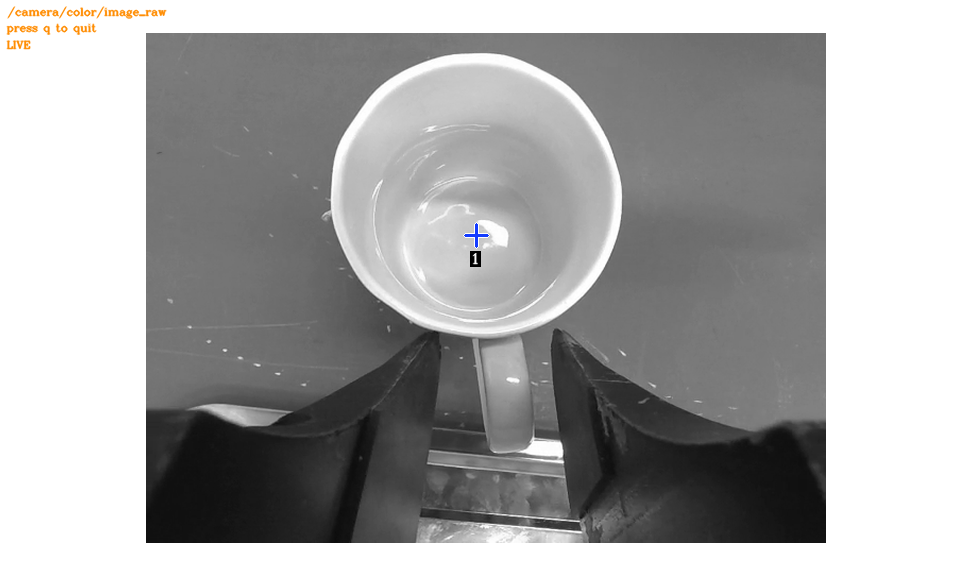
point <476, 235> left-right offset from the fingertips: left: 0.9 centimeters
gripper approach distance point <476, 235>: 6.6 centimeters
